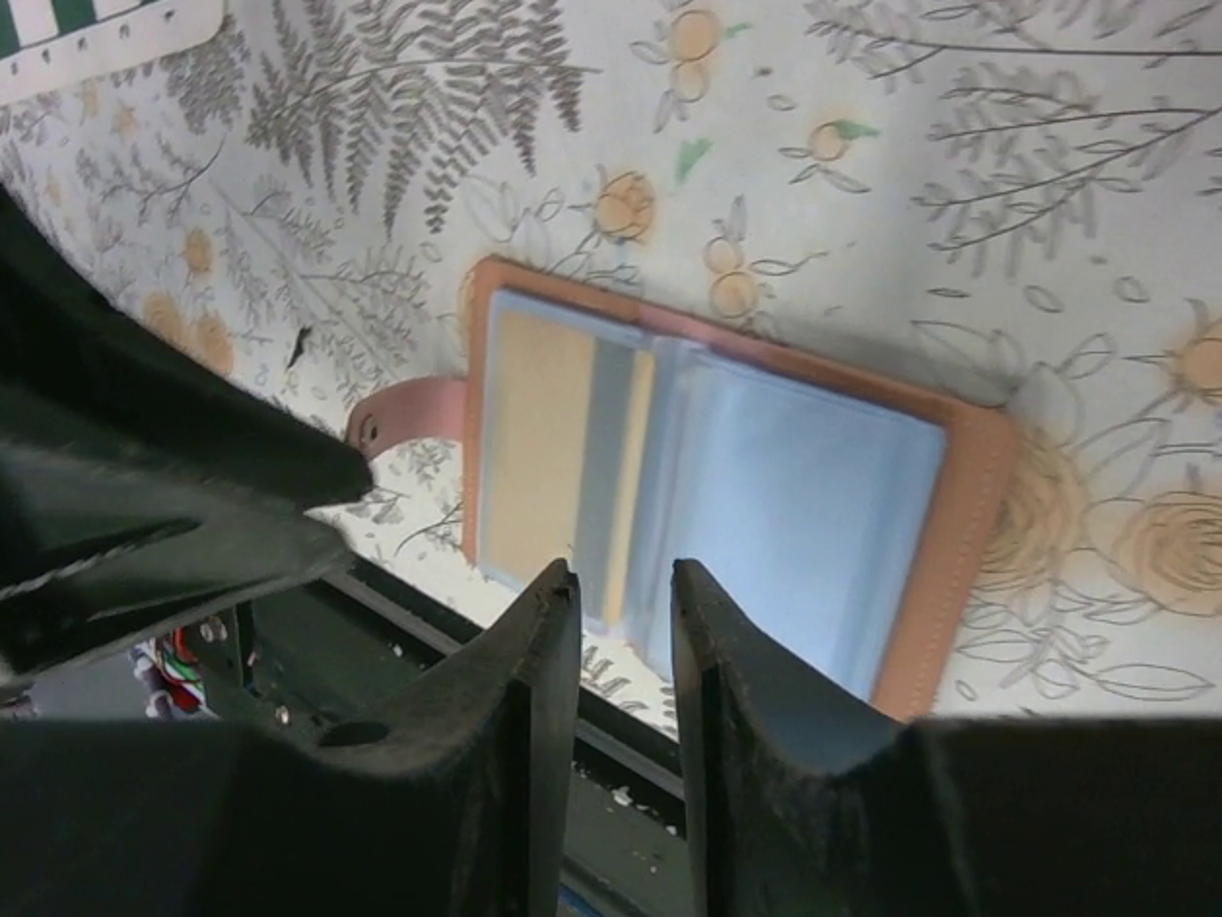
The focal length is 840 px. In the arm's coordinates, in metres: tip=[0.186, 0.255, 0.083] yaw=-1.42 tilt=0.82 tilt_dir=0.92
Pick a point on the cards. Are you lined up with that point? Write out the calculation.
Cards: pixel (548, 438)
Going straight down, the gripper lands at: (796, 479)
Offset right in the image ≈ -0.077 m
Offset up in the image ≈ -0.002 m
Image right, in the arm's axes = (cos(yaw), sin(yaw)) = (cos(-1.42), sin(-1.42)) = (0.150, -0.989)
Image up, in the arm's axes = (-sin(yaw), cos(yaw)) = (0.989, 0.150)
Move = offset right × image right + offset up × image up = -0.077 × (0.150, -0.989) + (-0.002) × (0.989, 0.150) = (-0.014, 0.076) m
New position = tip + move = (0.186, 0.255) + (-0.014, 0.076) = (0.172, 0.331) m
Distance to move = √((-0.014)² + 0.076²) = 0.077 m
Lined up (within 0.02 m)? 0.077 ≥ 0.02, so no
